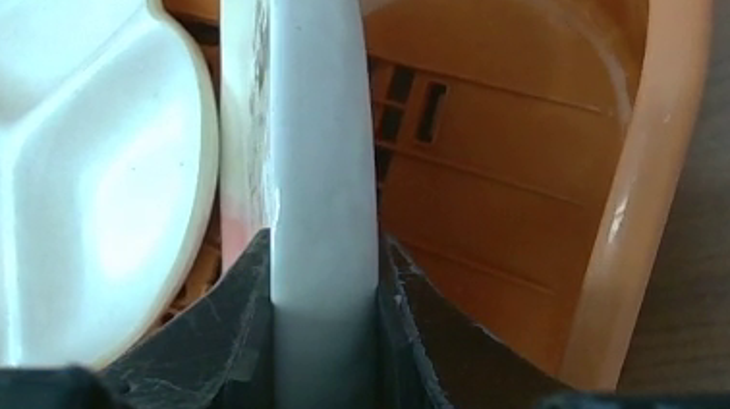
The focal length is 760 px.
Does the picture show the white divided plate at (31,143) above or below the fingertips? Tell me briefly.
The white divided plate at (31,143) appears above the fingertips in the picture.
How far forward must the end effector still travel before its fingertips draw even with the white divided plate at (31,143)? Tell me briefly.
Still 5.1 in.
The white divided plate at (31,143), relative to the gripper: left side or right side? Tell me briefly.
Left, that's it.
